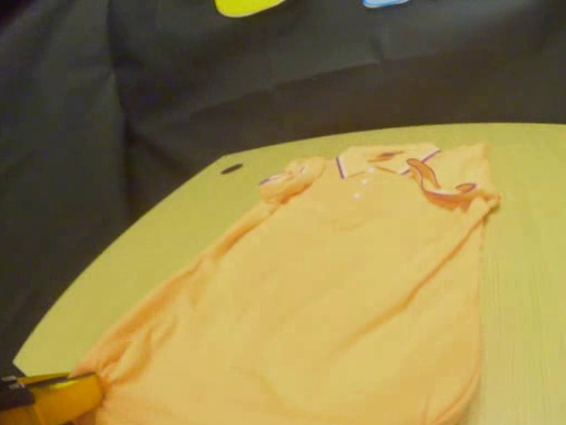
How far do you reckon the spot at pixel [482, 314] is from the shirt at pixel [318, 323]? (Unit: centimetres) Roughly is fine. 13 cm.
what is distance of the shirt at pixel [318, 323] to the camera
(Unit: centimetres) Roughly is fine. 27 cm.
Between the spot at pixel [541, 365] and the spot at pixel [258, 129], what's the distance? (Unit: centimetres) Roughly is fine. 88 cm.
